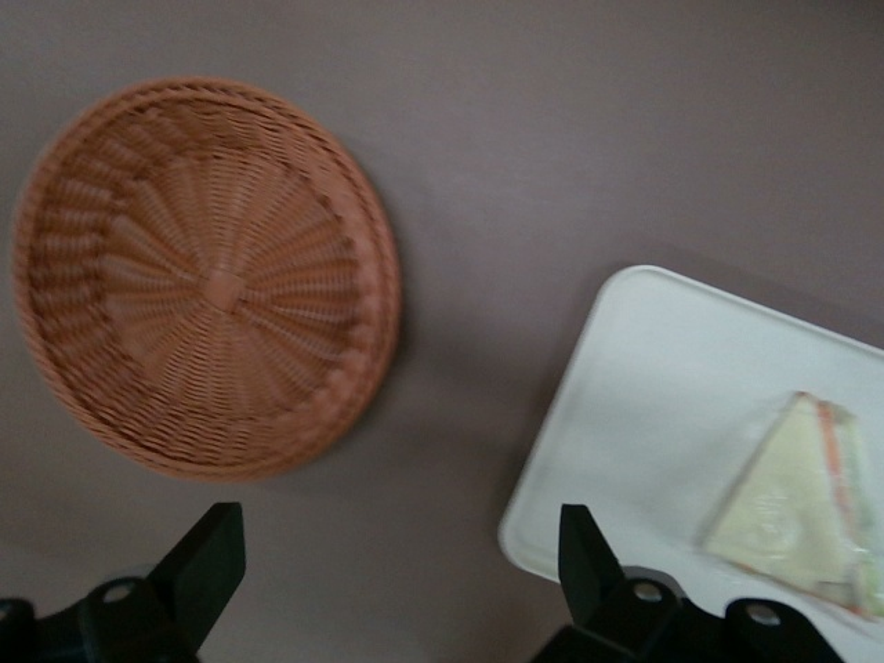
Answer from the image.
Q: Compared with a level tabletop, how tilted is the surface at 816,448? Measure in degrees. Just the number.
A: 1
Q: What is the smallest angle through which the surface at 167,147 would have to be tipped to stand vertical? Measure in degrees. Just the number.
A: 39
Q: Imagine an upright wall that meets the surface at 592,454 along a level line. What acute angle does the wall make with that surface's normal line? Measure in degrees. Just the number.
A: 1
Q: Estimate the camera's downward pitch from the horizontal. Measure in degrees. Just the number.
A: 79
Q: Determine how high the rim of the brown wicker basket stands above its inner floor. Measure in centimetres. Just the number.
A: 4.5
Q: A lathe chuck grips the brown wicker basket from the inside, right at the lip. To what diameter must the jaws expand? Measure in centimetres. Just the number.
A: 27.5
